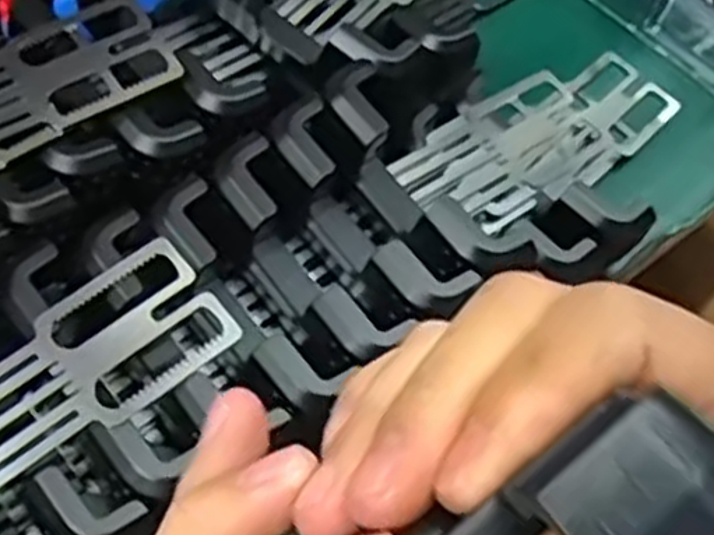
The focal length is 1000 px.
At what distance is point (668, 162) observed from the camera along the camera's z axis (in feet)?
1.520

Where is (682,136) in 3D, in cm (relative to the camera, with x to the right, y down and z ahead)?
(15.2, -6.2, 47.2)

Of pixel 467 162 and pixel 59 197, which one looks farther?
pixel 467 162

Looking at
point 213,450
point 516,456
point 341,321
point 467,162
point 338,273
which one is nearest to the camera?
point 516,456

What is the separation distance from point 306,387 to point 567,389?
15.0cm

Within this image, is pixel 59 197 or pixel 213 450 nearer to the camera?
pixel 213 450

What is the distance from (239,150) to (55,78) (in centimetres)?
6.9

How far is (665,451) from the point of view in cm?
15.6

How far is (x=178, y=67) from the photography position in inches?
13.46

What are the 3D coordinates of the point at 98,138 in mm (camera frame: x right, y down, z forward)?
(-89, -44, 336)

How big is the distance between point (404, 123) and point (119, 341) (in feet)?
0.542

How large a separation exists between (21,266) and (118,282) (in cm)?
3.1

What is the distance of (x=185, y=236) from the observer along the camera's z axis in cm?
32.0

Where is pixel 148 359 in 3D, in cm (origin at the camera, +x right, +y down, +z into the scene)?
(-6.9, 3.1, 33.0)

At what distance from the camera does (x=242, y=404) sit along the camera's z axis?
0.201 metres

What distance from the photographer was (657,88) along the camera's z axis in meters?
0.480

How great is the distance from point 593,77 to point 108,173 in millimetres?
250

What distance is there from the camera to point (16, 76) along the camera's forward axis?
0.336m

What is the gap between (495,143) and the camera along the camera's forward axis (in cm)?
39.4

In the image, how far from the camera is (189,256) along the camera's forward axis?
0.317 metres

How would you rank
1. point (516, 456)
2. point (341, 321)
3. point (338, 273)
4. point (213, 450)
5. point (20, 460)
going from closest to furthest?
point (516, 456)
point (213, 450)
point (20, 460)
point (341, 321)
point (338, 273)

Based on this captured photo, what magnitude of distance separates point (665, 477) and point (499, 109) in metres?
0.270

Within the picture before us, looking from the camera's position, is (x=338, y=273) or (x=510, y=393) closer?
(x=510, y=393)
